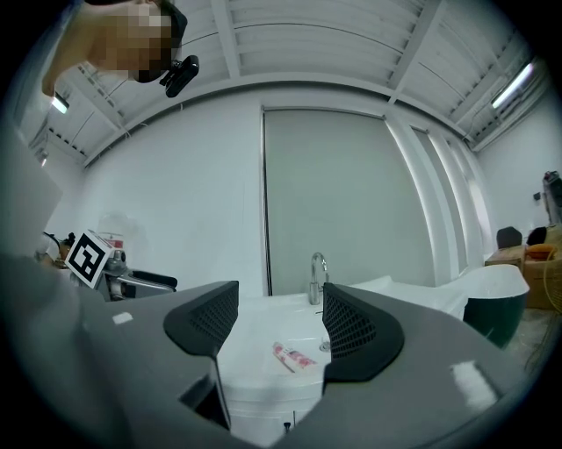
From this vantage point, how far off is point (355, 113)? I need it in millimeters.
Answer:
Maybe 1206 mm.
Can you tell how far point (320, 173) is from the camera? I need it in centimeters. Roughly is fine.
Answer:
I'd estimate 99 cm.
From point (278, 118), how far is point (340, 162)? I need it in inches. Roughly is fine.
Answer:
Best guess: 30 in.
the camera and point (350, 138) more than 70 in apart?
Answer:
no
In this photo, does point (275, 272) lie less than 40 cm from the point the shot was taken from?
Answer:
no
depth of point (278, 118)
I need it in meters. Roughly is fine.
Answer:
It's 1.16 m away.
